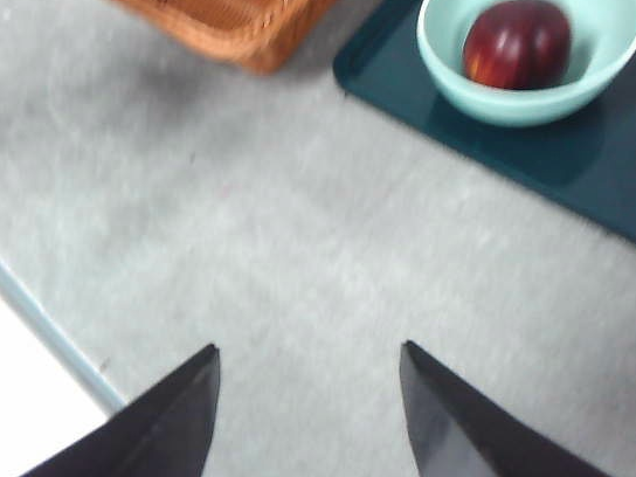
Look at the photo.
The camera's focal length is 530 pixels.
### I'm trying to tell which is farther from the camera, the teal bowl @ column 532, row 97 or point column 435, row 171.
Point column 435, row 171

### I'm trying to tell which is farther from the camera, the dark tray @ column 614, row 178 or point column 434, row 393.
The dark tray @ column 614, row 178

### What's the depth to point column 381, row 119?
Roughly 36.6 centimetres

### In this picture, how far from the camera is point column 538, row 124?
Roughly 32.8 centimetres

